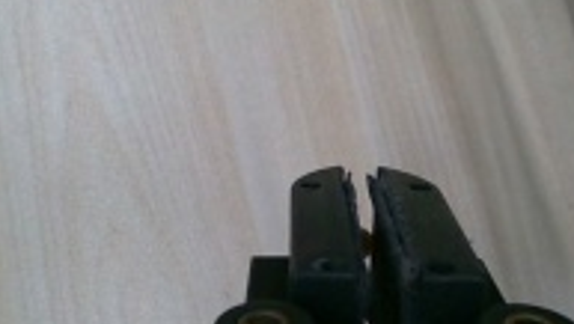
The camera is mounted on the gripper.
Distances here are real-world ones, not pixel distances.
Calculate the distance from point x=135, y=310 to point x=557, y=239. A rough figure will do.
0.11 meters
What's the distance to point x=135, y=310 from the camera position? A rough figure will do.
0.17 meters
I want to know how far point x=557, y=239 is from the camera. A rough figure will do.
0.16 meters
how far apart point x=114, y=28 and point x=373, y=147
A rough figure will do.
0.07 meters
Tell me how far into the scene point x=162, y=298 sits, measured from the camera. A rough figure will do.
0.16 meters
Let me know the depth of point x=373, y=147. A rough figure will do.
0.16 meters
